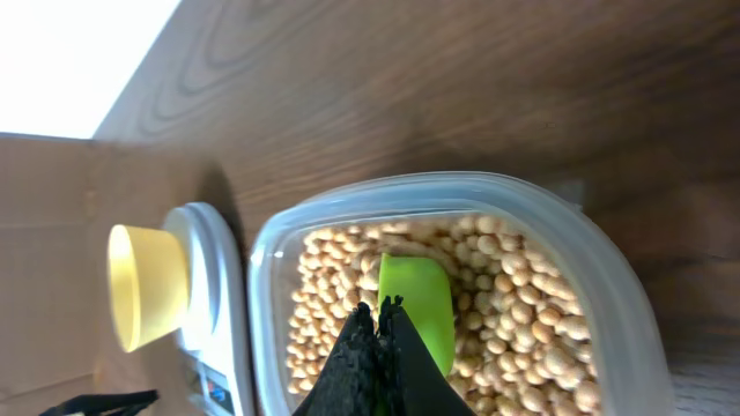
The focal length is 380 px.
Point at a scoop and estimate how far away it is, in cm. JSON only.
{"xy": [414, 281], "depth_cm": 12.1}
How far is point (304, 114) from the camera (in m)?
0.276
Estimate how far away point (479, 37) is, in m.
0.174
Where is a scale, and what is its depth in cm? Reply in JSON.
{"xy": [212, 333], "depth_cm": 34.5}
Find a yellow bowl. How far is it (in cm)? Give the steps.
Location: (147, 260)
Opposite edges: (145, 229), (152, 340)
Apparent size = √((152 − 145)² + (340 − 229)²) = 111 px
True size ≈ 10.0 cm
Distance from the camera = focal length × true size / apparent size = 380 × 10.0 / 111 = 34.2 cm
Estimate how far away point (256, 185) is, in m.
0.331
